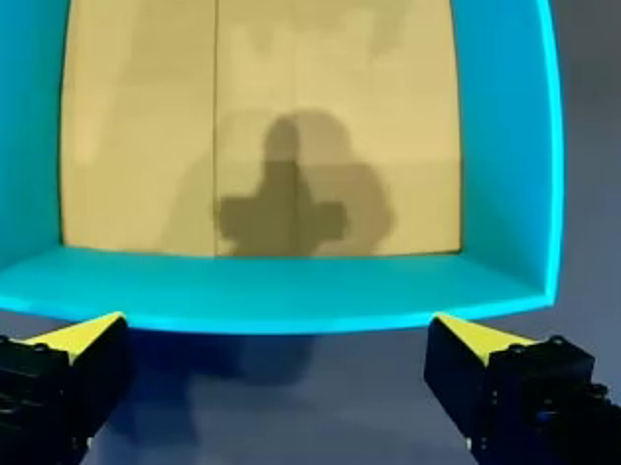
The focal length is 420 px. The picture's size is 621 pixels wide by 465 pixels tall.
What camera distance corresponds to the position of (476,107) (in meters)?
0.313

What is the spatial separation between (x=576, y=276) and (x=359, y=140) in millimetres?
281

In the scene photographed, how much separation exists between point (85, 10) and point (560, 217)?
409 mm

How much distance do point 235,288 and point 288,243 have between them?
9.0 centimetres

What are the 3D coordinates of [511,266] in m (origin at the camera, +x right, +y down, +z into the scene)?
(0.142, 0.029, 0.271)

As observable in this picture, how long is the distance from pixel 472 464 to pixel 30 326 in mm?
501

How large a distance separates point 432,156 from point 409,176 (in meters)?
0.028

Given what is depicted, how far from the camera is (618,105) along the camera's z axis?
1.170ft

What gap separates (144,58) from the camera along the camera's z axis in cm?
31.0

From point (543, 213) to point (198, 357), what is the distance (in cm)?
30.4

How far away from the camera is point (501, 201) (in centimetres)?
28.4

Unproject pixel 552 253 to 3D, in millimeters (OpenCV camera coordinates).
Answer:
(146, 18, 223)

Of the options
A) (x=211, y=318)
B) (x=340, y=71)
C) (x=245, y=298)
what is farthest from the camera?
(x=340, y=71)

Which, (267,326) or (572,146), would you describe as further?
(572,146)

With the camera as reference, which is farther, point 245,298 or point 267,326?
point 245,298

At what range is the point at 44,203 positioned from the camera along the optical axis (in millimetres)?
300

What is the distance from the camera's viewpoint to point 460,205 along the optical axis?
1.165 ft

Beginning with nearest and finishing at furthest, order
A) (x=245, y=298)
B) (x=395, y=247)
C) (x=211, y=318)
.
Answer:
1. (x=211, y=318)
2. (x=245, y=298)
3. (x=395, y=247)

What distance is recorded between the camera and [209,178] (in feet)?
1.091

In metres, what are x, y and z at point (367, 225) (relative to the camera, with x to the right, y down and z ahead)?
(0.048, -0.005, 0.348)

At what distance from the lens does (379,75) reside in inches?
13.00

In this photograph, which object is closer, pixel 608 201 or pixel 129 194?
pixel 129 194

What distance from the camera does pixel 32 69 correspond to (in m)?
0.258
